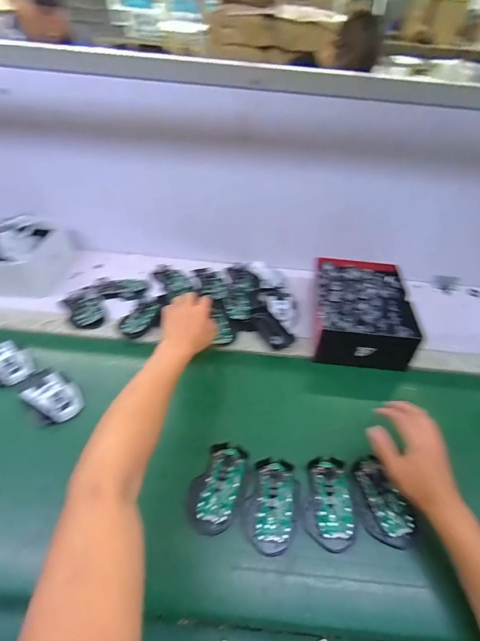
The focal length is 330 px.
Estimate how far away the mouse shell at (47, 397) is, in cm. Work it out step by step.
Edge pixels: (31, 377), (76, 416)
Physical size ≈ 9.6 cm
Size in pixels = √((76 − 31)² + (416 − 377)²) = 60 px
Distance from the camera = focal length × physical size ÷ size in pixels = 330 × 9.6 ÷ 60 = 52.8 cm
